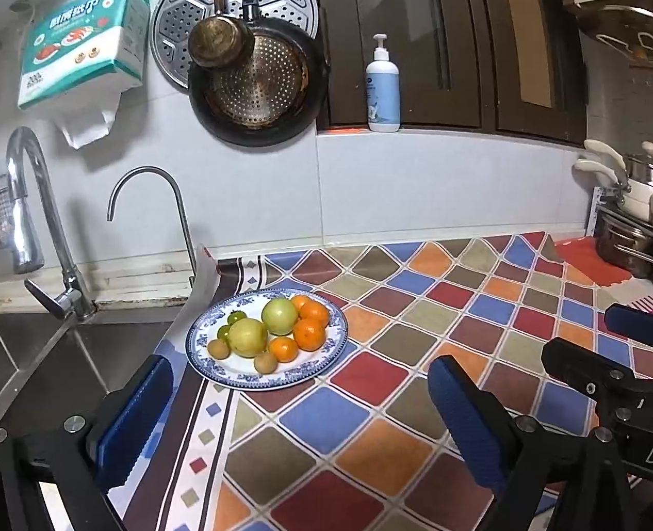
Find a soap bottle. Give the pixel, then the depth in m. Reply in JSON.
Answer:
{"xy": [382, 88], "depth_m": 0.484}

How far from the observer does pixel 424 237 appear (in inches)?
23.50

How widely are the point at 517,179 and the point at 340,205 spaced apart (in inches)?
15.50

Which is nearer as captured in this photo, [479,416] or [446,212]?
[479,416]

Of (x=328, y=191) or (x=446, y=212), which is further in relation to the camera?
(x=446, y=212)

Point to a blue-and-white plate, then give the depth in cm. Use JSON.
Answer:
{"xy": [334, 348], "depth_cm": 37.5}

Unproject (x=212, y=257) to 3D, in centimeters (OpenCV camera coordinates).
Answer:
(-21.5, -1.5, 57.2)

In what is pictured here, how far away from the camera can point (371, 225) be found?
58.6 cm

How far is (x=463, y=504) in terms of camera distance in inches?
7.43

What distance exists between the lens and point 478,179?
566mm

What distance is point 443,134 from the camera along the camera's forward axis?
1.732 feet

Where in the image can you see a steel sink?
(31, 361)

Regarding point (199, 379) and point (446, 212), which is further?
point (446, 212)

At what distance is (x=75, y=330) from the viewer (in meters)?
0.452

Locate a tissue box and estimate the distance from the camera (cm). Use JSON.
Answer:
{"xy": [84, 41], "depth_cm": 28.2}

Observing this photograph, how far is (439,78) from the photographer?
54.4 centimetres

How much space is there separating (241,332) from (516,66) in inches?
30.64

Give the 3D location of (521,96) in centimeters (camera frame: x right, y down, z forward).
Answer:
(46.0, -38.8, 55.7)

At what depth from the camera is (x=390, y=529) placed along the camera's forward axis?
7.02 inches

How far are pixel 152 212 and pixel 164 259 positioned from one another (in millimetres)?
96

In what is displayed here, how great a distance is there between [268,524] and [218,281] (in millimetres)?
433
